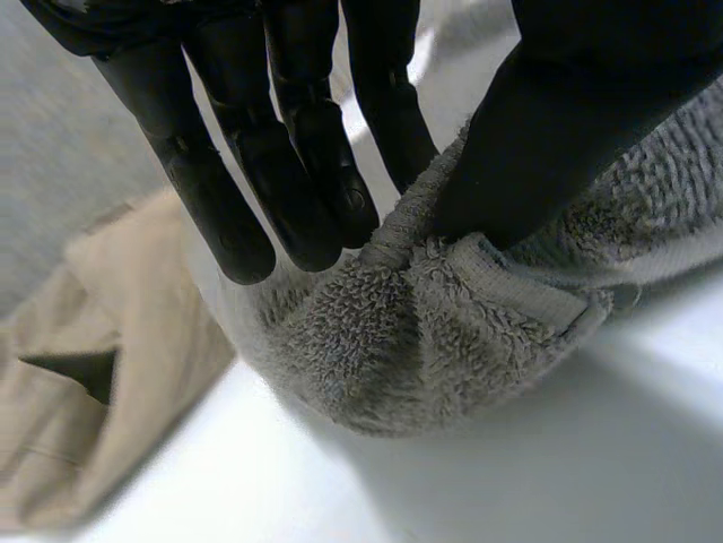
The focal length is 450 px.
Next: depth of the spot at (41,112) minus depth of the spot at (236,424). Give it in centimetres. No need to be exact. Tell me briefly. By about 30 cm.
